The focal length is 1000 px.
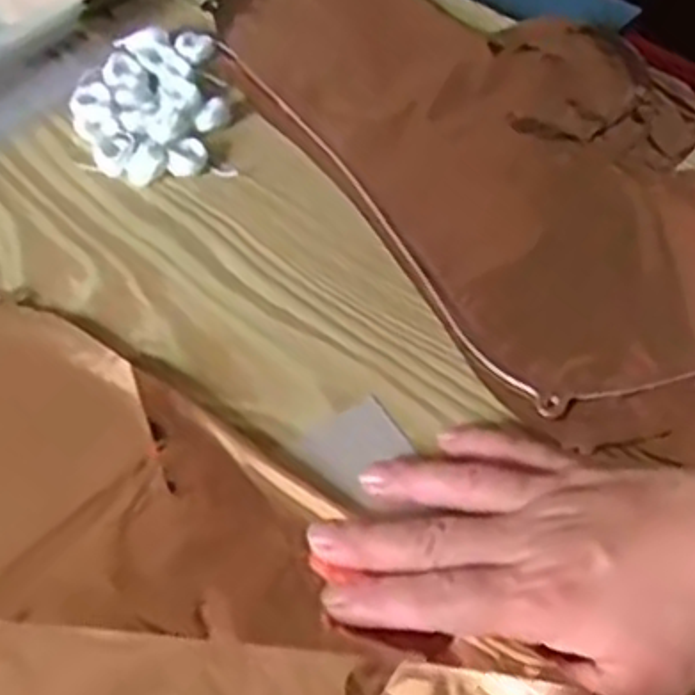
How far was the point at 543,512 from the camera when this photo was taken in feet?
1.181

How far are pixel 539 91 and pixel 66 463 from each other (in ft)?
1.038

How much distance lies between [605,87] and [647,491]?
29.9 cm

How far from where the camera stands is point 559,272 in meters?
0.454

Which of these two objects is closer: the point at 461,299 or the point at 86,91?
the point at 461,299

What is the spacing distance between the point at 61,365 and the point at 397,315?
143mm

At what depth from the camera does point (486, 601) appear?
0.346 metres

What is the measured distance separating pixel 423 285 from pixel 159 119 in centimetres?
17.8

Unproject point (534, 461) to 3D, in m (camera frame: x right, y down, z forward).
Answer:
(0.072, 0.043, 0.383)

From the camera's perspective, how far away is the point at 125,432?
43.0 centimetres

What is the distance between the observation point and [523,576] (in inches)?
13.54

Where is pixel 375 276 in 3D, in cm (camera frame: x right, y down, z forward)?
(1.5, -3.5, 48.2)

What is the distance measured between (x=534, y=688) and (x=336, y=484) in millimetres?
117

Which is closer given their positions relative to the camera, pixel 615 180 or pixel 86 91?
pixel 615 180

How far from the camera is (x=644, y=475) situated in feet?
1.162

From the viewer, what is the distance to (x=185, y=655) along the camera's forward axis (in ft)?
1.200

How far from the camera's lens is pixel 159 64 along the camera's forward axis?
58.0 centimetres

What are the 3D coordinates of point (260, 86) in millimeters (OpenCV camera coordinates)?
(-48, -149, 572)

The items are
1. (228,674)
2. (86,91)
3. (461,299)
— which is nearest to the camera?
(228,674)

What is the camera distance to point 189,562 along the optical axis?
39.3cm

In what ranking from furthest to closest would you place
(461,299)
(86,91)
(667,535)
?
(86,91)
(461,299)
(667,535)

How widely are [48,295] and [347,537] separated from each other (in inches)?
7.68
